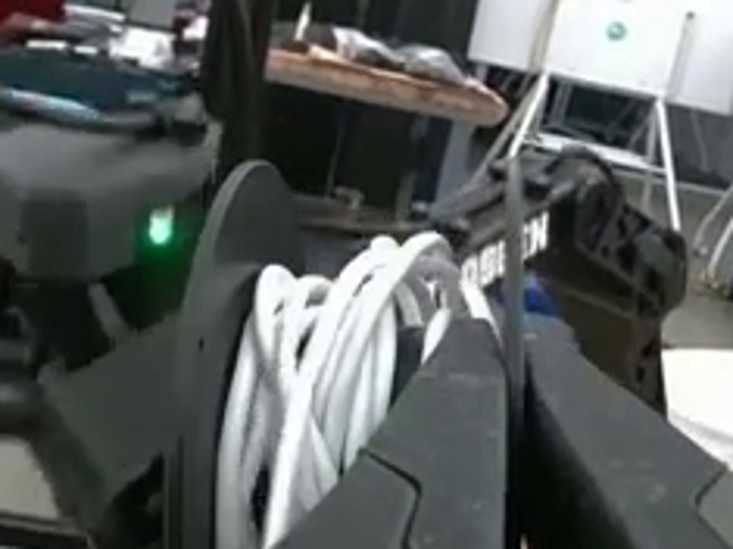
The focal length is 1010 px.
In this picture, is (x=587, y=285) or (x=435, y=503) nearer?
(x=435, y=503)

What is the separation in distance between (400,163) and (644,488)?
11.044 feet

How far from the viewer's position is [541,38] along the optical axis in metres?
4.823

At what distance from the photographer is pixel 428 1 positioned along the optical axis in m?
4.279

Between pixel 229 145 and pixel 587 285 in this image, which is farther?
pixel 587 285

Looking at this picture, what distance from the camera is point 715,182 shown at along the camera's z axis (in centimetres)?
515.0

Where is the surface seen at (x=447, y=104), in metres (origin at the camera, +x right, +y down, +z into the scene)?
(0.194, -0.404, 2.365)

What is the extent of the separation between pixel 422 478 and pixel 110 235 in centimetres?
23.2

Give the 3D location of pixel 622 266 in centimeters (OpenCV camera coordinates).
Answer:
(14.1, -0.5, 55.1)

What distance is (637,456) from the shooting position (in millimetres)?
74

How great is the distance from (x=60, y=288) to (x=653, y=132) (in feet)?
16.523

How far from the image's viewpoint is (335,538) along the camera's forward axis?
64 millimetres

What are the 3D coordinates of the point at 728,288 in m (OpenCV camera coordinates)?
(1.782, 0.066, 4.892)

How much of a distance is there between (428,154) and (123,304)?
9.847 ft

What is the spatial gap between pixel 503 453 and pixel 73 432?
0.233 metres

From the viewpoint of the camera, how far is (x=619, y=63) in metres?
4.853

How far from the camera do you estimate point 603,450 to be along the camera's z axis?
7.5 centimetres

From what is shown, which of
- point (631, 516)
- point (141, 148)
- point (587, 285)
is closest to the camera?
point (631, 516)

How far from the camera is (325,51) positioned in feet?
8.134

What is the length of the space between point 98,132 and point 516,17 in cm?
472.4

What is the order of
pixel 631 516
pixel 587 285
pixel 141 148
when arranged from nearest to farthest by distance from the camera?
pixel 631 516 → pixel 141 148 → pixel 587 285

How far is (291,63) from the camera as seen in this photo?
93.69 inches
